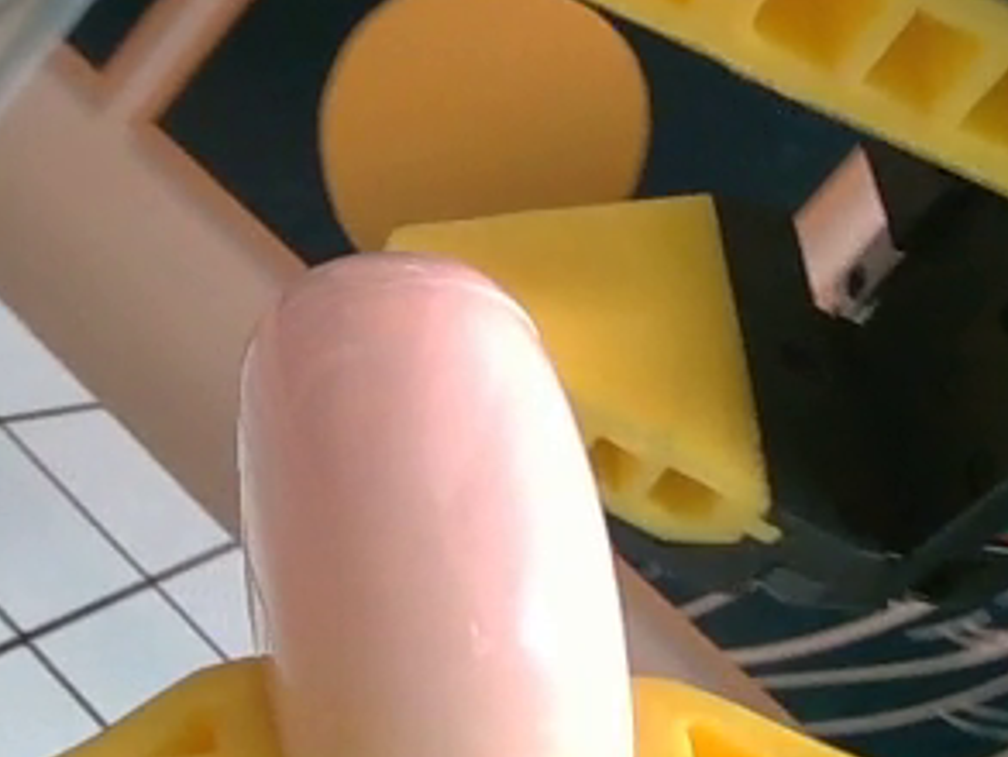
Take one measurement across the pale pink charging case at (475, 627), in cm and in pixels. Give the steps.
Real span ~ 2.0 cm
Opposite edges: (269, 663), (621, 602)
Span in pixels = sqrt((621 - 269)**2 + (663 - 602)**2) = 357 px
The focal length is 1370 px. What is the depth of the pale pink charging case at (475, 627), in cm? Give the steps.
Depth = focal length * real span / span in pixels = 1370 * 2.0 / 357 = 7.7 cm
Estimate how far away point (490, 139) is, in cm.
72.7
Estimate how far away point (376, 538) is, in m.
0.07
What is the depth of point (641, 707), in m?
0.08
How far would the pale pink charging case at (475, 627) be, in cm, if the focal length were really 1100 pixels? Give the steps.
Depth = focal length * real span / span in pixels = 1100 * 2.0 / 357 = 6.2 cm
